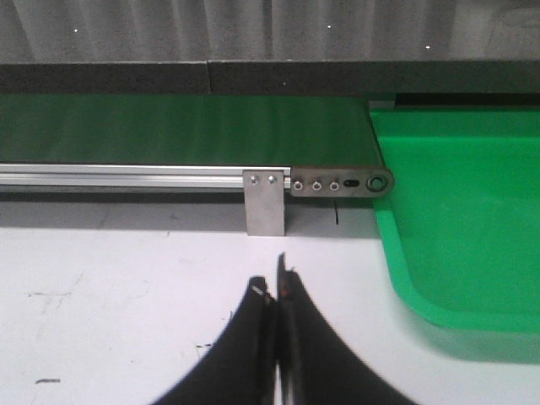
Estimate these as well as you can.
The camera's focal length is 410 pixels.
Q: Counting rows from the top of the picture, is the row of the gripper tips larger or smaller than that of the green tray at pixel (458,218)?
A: Larger.
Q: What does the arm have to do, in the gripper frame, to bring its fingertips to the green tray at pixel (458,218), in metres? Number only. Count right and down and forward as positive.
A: [0.168, 0.084, 0.249]
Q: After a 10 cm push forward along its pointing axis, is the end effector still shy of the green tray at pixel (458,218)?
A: Yes.
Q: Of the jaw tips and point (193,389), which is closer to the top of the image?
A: The jaw tips.
